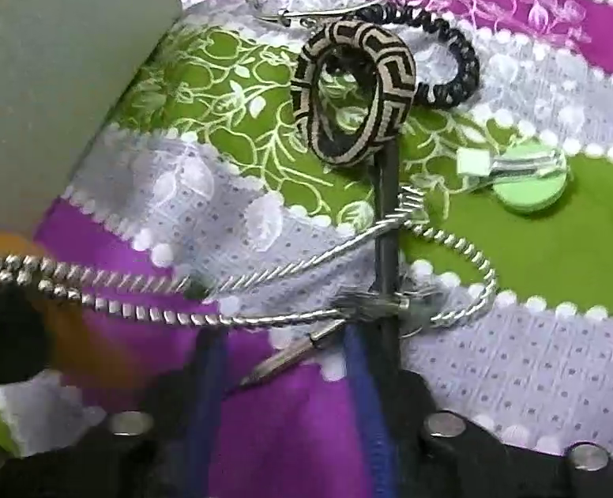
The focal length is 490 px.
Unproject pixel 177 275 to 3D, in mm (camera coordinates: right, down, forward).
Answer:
(-39, 8, 142)

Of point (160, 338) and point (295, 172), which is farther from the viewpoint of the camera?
point (295, 172)

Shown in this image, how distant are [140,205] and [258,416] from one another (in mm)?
80

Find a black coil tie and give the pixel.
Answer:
(463,57)

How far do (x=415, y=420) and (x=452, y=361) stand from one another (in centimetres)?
3.8

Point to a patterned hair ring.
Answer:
[363, 40]

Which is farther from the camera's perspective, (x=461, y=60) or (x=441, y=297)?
(x=461, y=60)

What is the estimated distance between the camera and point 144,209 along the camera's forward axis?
151 mm

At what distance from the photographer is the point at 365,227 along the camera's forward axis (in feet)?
0.479

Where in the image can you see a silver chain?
(222, 321)

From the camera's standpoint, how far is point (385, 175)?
14.5cm

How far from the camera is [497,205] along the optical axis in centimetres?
14.1

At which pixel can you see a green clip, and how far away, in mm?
(525,186), 137 mm

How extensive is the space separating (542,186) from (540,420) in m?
0.070

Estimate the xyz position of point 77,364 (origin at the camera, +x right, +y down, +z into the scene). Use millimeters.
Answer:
(-52, 28, 101)

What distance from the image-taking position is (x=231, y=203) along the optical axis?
0.152 meters

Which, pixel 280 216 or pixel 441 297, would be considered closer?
pixel 441 297

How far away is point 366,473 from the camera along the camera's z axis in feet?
0.364

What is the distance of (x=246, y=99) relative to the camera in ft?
0.566

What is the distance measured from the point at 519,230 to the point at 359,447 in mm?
77

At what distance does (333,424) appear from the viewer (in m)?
0.119
